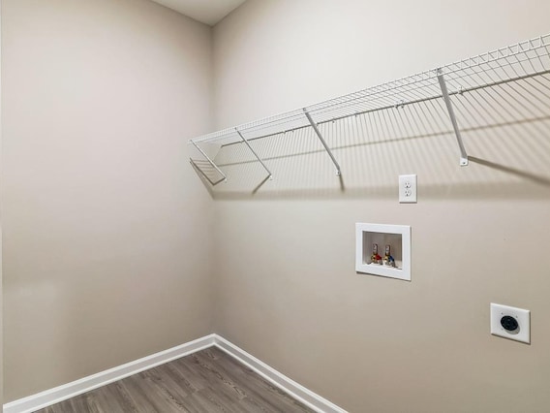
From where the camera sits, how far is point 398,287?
143cm

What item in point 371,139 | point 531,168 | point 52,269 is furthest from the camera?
point 52,269

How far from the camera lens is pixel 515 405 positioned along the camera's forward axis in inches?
43.5

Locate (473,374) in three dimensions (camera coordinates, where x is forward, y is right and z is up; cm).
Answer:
(121, 80, -67)

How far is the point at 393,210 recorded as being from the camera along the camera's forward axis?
144 cm

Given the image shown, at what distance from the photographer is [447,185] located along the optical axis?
1.26 m

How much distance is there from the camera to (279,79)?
201cm

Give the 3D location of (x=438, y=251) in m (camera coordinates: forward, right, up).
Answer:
(1.29, 0.70, -0.19)

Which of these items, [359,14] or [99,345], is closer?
[359,14]

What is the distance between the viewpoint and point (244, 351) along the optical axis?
7.69ft

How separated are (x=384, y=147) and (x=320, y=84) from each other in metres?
0.57

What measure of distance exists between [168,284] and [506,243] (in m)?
2.15

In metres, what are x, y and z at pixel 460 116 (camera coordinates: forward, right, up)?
(1.21, 0.75, 0.36)

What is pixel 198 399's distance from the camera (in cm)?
193

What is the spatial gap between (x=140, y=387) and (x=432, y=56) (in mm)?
2530

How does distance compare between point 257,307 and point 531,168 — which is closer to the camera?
point 531,168

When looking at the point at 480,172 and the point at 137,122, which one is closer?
the point at 480,172

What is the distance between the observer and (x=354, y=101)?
1.46 metres

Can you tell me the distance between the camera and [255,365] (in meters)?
2.23

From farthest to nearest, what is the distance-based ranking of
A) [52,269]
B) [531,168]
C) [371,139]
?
[52,269], [371,139], [531,168]

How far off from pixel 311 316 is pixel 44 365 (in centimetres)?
164

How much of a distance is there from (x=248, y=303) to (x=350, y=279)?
0.97 metres

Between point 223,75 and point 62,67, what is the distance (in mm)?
1079
